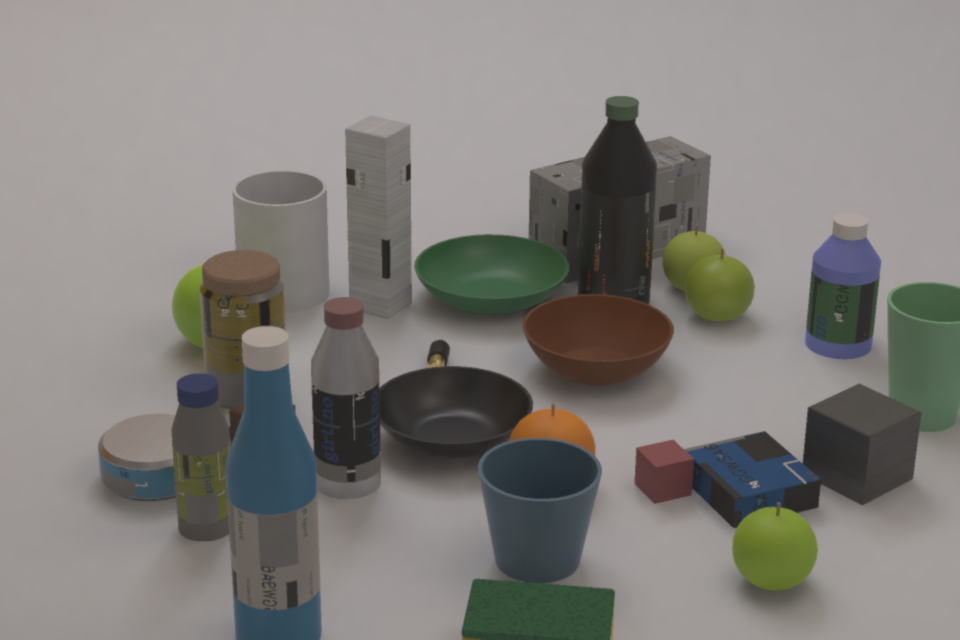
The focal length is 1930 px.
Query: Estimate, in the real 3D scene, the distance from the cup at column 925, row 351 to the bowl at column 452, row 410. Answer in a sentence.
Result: distance from the cup at column 925, row 351 to the bowl at column 452, row 410 is roughly 1.3 ft
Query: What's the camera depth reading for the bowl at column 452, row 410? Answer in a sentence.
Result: From the lens, the bowl at column 452, row 410 is about 5.3 ft away.
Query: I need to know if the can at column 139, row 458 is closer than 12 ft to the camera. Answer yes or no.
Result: Yes.
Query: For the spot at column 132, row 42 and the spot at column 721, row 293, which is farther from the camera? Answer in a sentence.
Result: Comparing the spot at column 721, row 293 and the spot at column 132, row 42, the more distant object is the spot at column 132, row 42.
